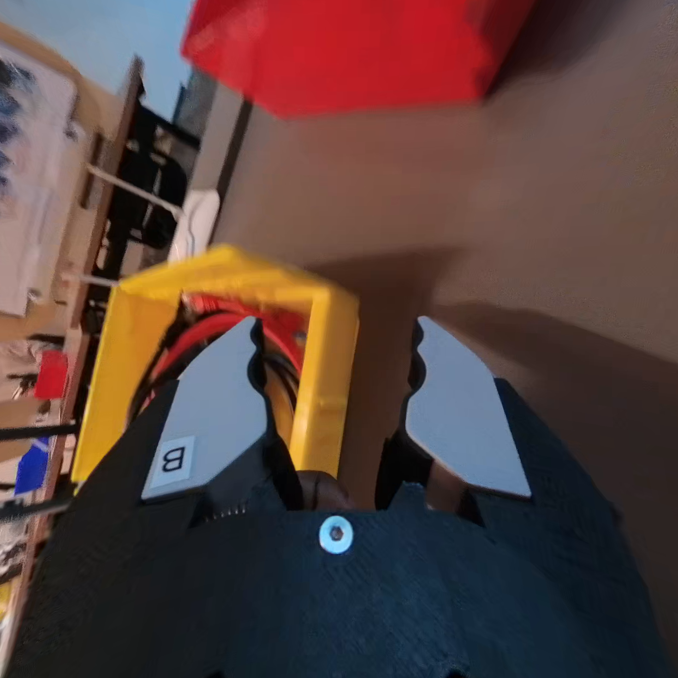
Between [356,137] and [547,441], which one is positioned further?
[356,137]

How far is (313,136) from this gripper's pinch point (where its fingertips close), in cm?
23.6

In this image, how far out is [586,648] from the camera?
3.8 cm

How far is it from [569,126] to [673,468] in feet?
0.493

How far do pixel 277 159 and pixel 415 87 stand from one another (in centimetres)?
19.4

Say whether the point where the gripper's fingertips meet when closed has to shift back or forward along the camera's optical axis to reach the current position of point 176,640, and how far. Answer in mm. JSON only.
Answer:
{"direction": "back", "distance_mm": 105}

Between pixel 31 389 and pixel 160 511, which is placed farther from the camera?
pixel 31 389

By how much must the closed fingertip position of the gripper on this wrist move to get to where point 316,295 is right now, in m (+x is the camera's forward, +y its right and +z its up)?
(0.018, -0.012, 0.015)

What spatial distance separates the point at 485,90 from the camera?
0.521 feet

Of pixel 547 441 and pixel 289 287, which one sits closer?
pixel 547 441

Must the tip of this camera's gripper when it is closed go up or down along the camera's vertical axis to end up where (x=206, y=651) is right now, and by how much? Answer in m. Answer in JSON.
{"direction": "down", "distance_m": 0.051}

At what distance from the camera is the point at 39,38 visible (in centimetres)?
279.9

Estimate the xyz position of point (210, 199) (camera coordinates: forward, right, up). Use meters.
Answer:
(0.436, -0.197, 0.214)

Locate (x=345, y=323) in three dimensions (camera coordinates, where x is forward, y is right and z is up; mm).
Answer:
(168, 4, 9)

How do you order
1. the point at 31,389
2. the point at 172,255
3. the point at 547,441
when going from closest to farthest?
the point at 547,441 → the point at 172,255 → the point at 31,389

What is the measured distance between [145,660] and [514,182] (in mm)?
203

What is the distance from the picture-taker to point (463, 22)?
0.123 metres

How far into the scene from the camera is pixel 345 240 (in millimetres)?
227

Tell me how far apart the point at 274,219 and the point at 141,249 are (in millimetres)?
4564

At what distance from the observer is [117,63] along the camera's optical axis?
10.370 feet

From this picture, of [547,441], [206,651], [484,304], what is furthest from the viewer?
[484,304]

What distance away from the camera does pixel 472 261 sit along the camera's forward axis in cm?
15.6

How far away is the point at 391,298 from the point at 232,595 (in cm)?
16.7

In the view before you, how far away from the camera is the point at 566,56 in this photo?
0.141 meters

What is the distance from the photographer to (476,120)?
16.8 cm

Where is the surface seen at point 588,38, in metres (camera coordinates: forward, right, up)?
(0.135, 0.119, 0.143)

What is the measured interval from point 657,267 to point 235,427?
0.525 ft
